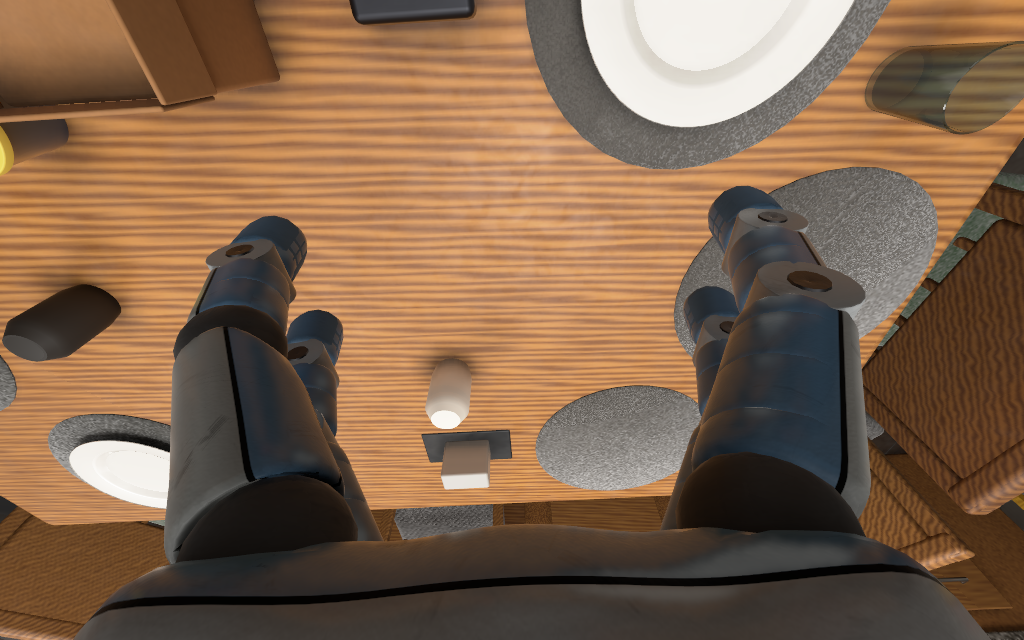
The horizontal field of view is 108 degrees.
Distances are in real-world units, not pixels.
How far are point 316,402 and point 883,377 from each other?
114.3cm

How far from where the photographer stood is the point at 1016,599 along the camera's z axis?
5.328ft

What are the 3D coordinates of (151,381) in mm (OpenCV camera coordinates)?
(-627, 107, 656)

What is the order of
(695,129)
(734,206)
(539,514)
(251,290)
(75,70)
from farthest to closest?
1. (539,514)
2. (695,129)
3. (75,70)
4. (734,206)
5. (251,290)

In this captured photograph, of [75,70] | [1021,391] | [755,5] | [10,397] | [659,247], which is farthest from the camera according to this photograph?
[10,397]

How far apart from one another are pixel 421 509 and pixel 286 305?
5.548ft

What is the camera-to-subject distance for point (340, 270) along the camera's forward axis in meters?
0.534

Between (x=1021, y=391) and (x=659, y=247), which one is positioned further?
(x=1021, y=391)

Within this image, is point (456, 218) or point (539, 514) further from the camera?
point (539, 514)

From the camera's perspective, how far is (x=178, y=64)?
265mm

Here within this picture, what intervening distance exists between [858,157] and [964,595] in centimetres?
236.6

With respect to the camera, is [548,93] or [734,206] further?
[548,93]

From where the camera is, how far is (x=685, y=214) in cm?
49.5

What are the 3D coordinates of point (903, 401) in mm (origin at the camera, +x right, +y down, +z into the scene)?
(821, 171, 791)

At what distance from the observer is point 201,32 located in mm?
292

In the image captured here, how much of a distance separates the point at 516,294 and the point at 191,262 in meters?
0.454

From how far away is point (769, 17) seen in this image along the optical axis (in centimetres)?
36.7

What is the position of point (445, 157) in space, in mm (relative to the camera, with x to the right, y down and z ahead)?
(-79, -192, 446)

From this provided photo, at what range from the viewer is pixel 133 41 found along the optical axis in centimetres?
23.4

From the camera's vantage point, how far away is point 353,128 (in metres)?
0.426

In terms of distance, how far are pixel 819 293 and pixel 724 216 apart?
4.9cm

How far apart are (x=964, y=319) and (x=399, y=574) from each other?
107.9cm

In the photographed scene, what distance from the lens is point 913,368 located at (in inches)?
30.58
